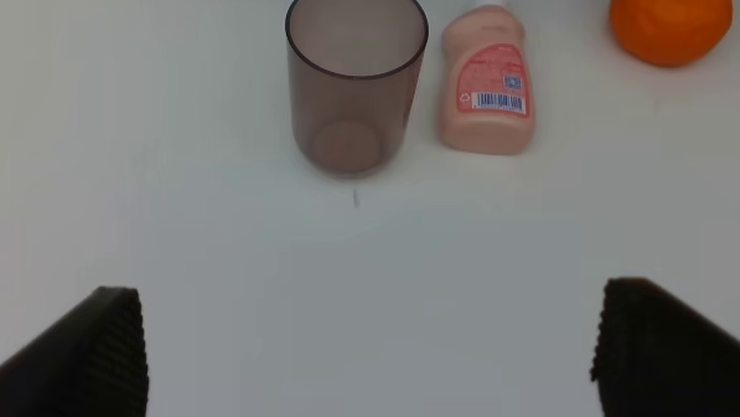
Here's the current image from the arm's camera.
Vertical direction in the photo, the mauve cup at x=356, y=29 to the pink bottle at x=487, y=118: down.
Horizontally, the pink bottle at x=487, y=118 falls on this side of the gripper in the photo: right
To reach the mauve cup at x=356, y=29, the pink bottle at x=487, y=118 would have to move horizontally in the image, toward the left.
